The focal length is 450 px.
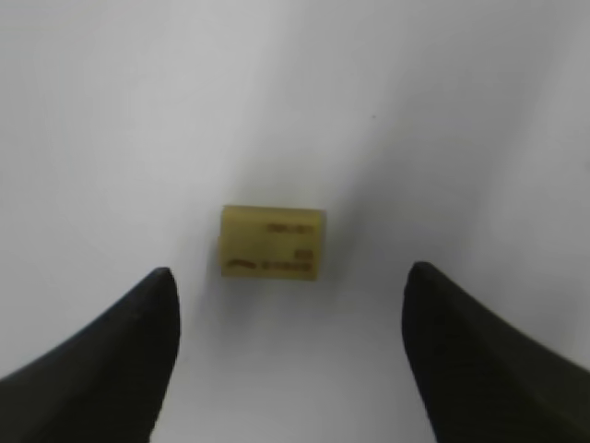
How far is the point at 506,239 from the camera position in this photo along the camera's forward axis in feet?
0.504

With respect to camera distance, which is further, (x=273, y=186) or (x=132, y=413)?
(x=273, y=186)

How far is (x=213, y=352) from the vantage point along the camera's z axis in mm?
162

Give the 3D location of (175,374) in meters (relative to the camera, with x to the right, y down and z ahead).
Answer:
(-0.044, 0.061, 0.164)

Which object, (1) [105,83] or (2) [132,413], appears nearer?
(2) [132,413]

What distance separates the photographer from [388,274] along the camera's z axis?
15.6cm

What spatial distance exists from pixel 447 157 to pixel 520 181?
0.026 meters

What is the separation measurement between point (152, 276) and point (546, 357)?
0.280 ft

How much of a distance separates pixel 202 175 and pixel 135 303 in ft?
0.191

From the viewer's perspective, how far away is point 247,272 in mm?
143

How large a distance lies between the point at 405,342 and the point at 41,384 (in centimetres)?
8.5

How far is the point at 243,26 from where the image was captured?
135 mm

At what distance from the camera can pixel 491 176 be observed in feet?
0.486

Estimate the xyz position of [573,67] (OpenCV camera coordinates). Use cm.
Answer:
(8.5, -4.2, 14.0)

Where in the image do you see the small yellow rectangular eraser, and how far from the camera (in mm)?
(271, 242), 141 mm

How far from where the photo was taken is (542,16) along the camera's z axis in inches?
5.35

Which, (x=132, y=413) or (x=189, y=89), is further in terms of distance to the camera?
(x=189, y=89)

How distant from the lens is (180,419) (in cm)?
16.9
